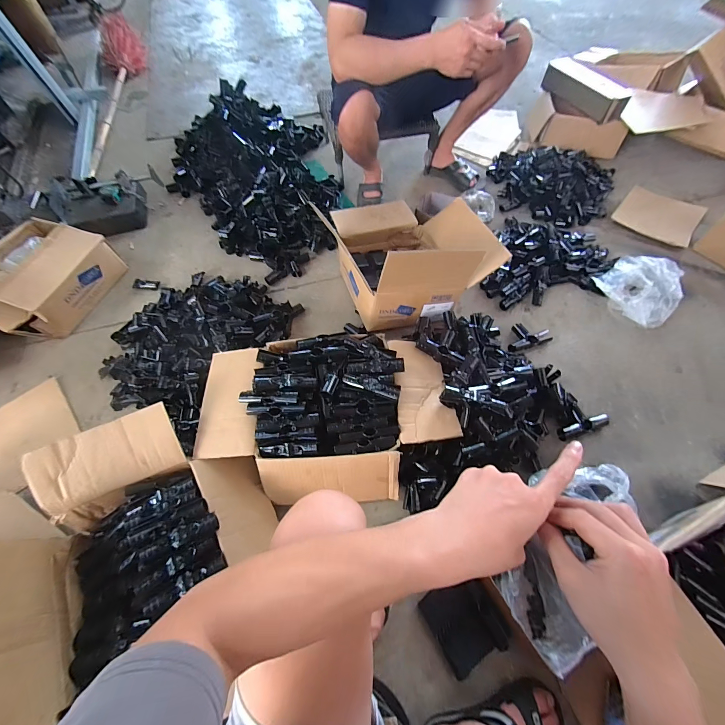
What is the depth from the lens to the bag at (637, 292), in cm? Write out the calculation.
Edges: (592, 278), (682, 278)
True size parallel to the image plane ~ 28.2 cm
Size in pixels = 682 - 592 = 90 px
Focal length ~ 320 px
Distance from the camera = focal length * true size / size in pixels = 320 * 28.2 / 90 = 100.3 cm
